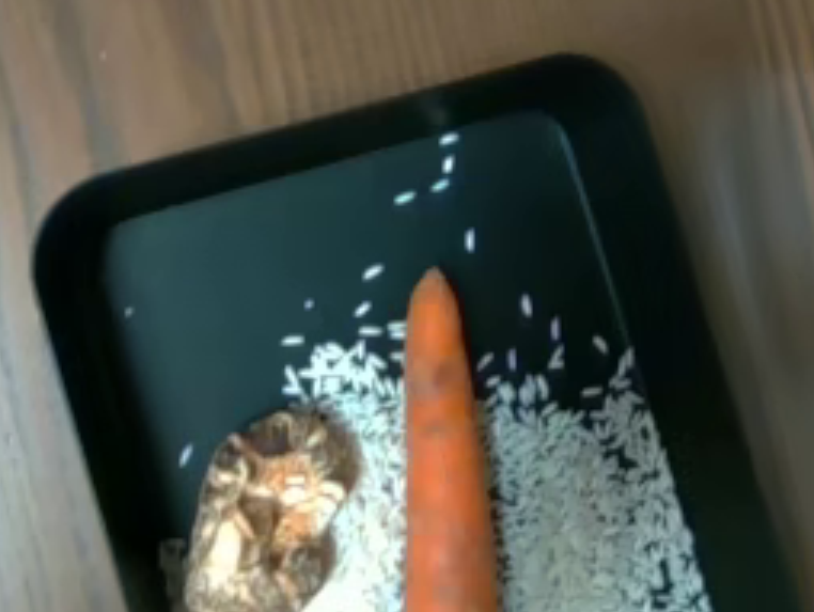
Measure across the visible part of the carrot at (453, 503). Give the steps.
Actual size ≈ 2.4 cm
Edge pixels: (408, 503), (488, 503)
Apparent size = 488 - 408 = 80 px
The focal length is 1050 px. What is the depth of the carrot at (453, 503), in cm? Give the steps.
Depth = focal length × actual size / apparent size = 1050 × 2.4 / 80 = 31.5 cm
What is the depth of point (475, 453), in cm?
32.1
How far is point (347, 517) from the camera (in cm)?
32.1
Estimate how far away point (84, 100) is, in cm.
32.3
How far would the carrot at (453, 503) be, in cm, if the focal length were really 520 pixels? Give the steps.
Depth = focal length × actual size / apparent size = 520 × 2.4 / 80 = 15.6 cm
